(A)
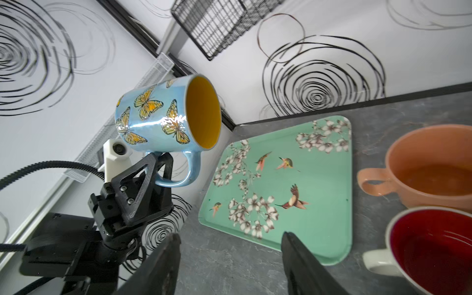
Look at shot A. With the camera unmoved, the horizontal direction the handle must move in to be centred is left.
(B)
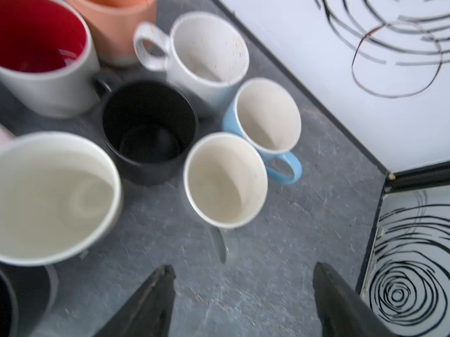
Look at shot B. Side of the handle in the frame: left.
